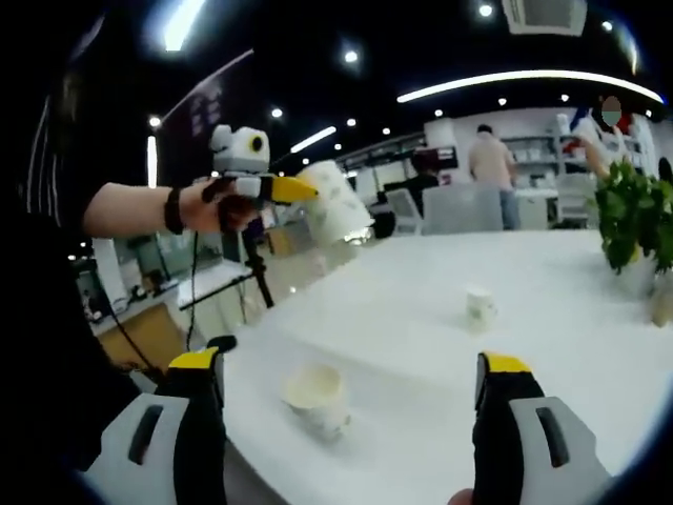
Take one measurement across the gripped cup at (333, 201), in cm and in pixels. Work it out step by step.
Real size ~ 5.9 cm
Edge pixels: (305, 216), (355, 191)
Size in pixels = sqrt((355 - 305)**2 + (216 - 191)**2) = 56 px
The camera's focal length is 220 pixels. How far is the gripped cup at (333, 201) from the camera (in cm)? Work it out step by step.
Distance from the camera = focal length * real size / size in pixels = 220 * 5.9 / 56 = 23.2 cm
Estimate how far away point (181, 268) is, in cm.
435.8
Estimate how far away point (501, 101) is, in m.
2.961
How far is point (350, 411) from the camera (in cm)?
27.2
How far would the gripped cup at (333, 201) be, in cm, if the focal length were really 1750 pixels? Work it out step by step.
Distance from the camera = focal length * real size / size in pixels = 1750 * 5.9 / 56 = 184.4 cm
